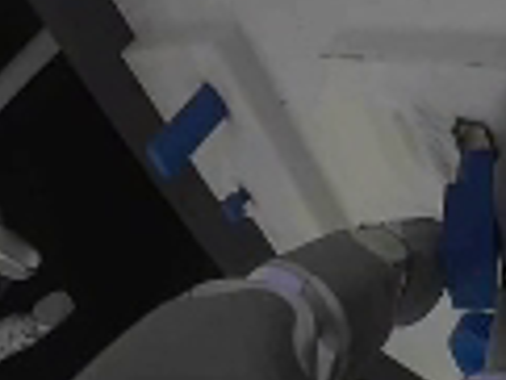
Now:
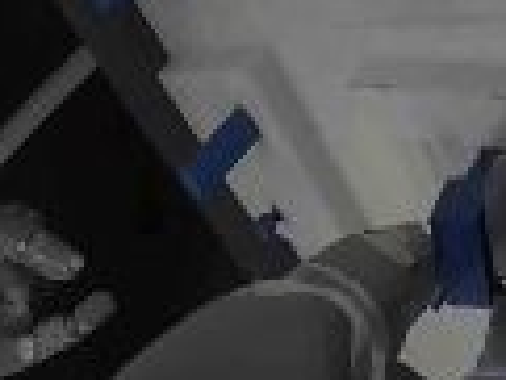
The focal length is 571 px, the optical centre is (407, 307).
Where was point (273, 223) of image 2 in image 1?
[241, 203]
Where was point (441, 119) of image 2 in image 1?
[415, 89]
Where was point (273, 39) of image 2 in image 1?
[242, 12]
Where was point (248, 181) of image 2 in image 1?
[215, 161]
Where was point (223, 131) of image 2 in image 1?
[189, 109]
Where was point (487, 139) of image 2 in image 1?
[462, 109]
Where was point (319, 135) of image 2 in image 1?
[288, 111]
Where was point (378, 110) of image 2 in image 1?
[350, 82]
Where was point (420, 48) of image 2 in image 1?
[394, 17]
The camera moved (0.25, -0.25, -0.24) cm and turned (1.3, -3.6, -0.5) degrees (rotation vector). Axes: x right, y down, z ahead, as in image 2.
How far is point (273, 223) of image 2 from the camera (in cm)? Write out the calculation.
In image 1: (241, 203)
Lens distortion: too large to triangulate
Depth: about 31.2 cm
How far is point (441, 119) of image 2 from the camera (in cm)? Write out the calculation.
In image 1: (415, 89)
Lens distortion: too large to triangulate
Depth: about 14.5 cm
